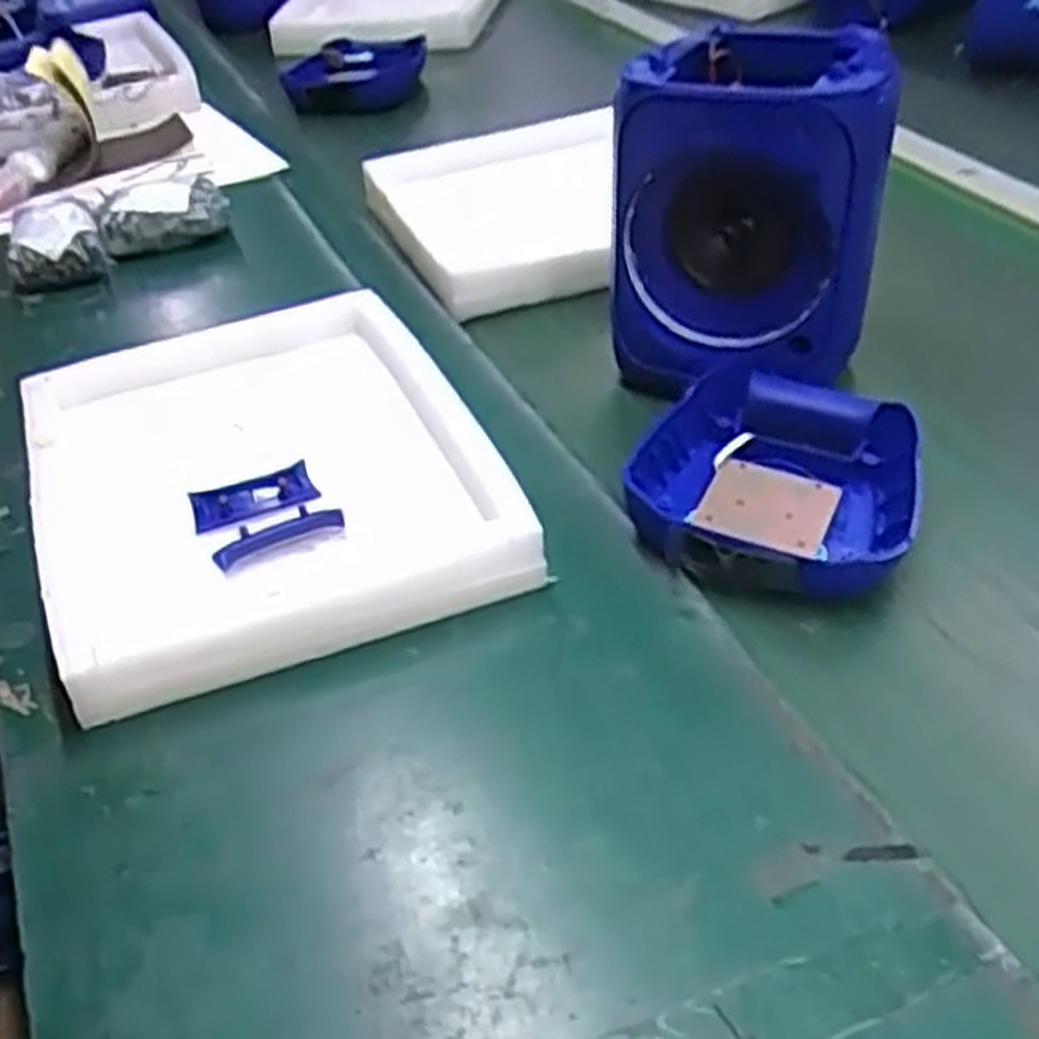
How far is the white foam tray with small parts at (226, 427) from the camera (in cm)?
74.8
